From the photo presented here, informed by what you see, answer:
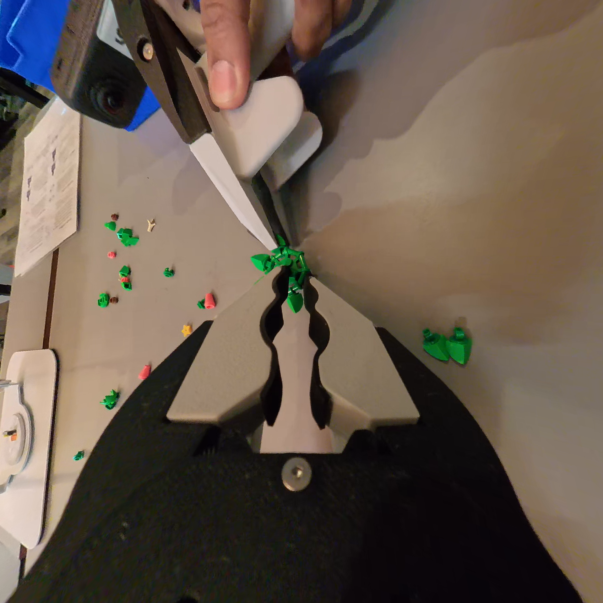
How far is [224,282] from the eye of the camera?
0.656 ft

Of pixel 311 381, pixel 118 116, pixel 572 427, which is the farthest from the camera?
pixel 118 116

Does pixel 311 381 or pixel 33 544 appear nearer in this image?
pixel 311 381

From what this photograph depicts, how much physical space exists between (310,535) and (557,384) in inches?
4.77

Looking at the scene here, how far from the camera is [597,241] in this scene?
4.07 inches

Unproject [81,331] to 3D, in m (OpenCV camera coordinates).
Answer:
(-0.260, 0.035, 0.300)

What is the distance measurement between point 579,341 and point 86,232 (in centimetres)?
45.8

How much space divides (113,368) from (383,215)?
29.0 cm

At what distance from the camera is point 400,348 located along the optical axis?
85mm

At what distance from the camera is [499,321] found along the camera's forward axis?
11.6cm

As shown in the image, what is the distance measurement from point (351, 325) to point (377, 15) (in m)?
0.206

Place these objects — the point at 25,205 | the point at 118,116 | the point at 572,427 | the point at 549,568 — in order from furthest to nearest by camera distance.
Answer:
the point at 25,205 → the point at 118,116 → the point at 572,427 → the point at 549,568

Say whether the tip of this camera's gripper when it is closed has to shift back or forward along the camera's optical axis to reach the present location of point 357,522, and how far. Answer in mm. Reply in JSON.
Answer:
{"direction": "back", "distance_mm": 109}

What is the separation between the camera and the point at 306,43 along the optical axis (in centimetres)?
13.3

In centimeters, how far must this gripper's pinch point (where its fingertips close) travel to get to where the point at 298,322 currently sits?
3.1

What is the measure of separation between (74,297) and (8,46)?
23.8 centimetres

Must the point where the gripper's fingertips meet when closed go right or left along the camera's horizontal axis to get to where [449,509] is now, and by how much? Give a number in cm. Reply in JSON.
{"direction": "right", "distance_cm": 2.7}

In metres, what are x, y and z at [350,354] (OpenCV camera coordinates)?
(0.016, 0.017, 0.083)

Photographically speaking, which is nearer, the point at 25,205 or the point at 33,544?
the point at 33,544

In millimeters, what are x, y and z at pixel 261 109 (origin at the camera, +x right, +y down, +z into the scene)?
(-19, -94, 124)

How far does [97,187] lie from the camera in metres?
0.322

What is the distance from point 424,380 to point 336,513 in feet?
0.145

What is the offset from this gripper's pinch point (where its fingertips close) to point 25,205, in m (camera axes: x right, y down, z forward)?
(-0.483, -0.153, 0.290)

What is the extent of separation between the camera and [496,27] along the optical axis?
0.425 ft

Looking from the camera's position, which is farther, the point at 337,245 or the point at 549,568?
the point at 337,245

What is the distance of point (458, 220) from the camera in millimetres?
128

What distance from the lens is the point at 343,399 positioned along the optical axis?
0.068m
